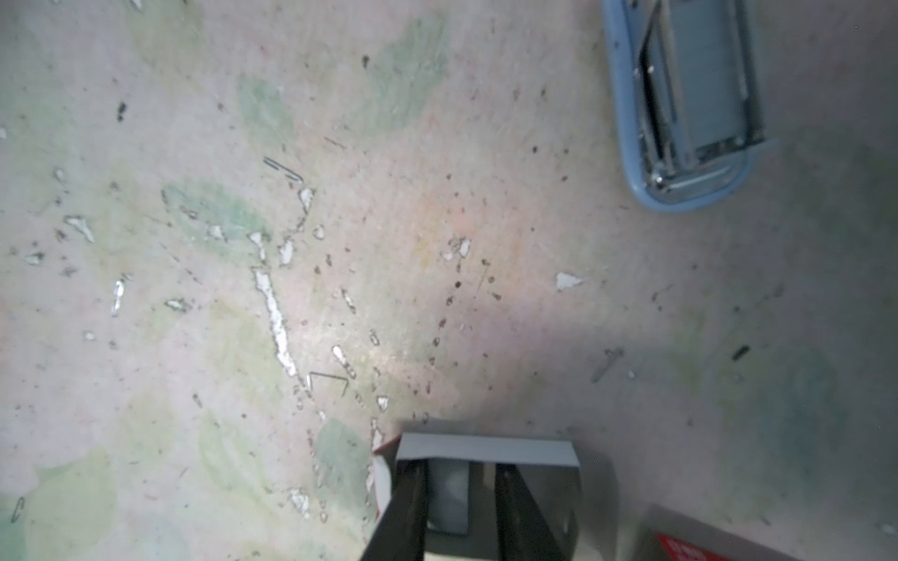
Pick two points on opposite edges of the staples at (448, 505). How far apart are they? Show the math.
Actual size: about 2.1 cm
Endpoints: (448, 534), (450, 459)
Apparent size = sqrt((450 - 448)^2 + (534 - 459)^2) = 75 px
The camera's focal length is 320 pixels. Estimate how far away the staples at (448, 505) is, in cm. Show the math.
Depth = focal length * actual size / apparent size = 320 * 2.1 / 75 = 9.0 cm
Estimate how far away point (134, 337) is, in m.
0.103
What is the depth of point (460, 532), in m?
0.092
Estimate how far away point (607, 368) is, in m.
0.090
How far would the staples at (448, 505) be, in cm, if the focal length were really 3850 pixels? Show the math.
Depth = focal length * actual size / apparent size = 3850 * 2.1 / 75 = 107.8 cm
